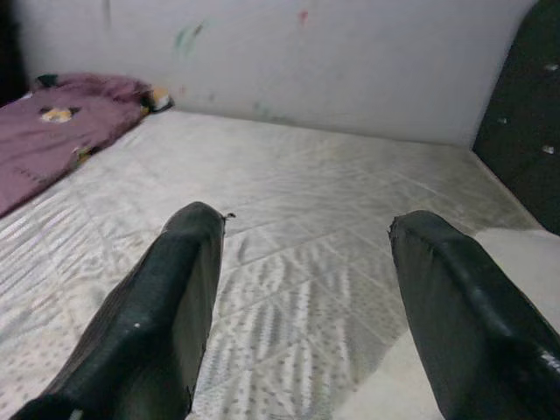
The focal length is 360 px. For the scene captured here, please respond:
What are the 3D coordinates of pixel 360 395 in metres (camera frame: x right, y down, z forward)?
(0.090, 0.209, 0.391)

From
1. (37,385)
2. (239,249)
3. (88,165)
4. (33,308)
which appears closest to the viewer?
(37,385)

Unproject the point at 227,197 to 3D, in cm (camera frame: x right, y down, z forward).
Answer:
(-12.9, -2.4, 87.0)

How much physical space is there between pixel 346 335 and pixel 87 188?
2.264 ft

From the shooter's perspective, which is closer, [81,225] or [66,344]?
[66,344]

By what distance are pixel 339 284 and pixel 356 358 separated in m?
0.15

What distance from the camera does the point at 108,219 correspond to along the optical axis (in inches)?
29.77

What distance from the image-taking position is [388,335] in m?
0.56

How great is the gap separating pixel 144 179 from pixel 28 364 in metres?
0.52

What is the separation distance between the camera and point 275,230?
77.2 centimetres

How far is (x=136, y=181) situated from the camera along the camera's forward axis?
2.954 feet

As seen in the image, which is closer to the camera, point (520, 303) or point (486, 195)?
point (520, 303)

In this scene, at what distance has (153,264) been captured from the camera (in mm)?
65

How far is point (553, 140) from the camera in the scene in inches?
34.78

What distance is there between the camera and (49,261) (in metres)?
0.64

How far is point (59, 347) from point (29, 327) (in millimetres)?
67

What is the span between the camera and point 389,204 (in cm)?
91.0

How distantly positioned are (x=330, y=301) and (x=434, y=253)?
0.56m

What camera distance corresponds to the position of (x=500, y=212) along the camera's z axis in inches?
36.51

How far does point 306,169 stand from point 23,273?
713 millimetres

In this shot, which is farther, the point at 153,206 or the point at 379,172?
the point at 379,172

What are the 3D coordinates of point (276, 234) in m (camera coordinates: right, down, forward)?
(-0.008, 0.060, 0.760)

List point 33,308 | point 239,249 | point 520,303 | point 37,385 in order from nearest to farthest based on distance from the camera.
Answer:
point 520,303 < point 37,385 < point 33,308 < point 239,249
